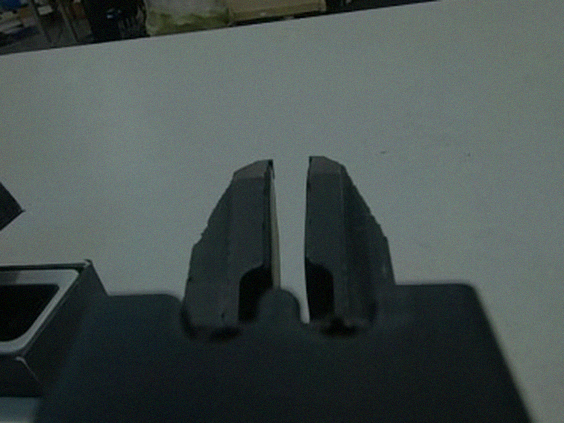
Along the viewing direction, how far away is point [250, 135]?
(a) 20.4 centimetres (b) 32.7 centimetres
(b)
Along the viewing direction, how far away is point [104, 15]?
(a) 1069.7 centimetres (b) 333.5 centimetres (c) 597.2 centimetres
(b)
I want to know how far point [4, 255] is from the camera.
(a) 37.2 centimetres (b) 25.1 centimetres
(b)
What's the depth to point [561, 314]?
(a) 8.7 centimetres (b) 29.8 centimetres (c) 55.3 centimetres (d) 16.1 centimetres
(d)
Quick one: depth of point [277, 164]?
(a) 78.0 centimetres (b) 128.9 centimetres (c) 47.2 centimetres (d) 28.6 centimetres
(d)
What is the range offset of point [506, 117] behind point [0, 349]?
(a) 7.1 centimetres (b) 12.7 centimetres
(b)
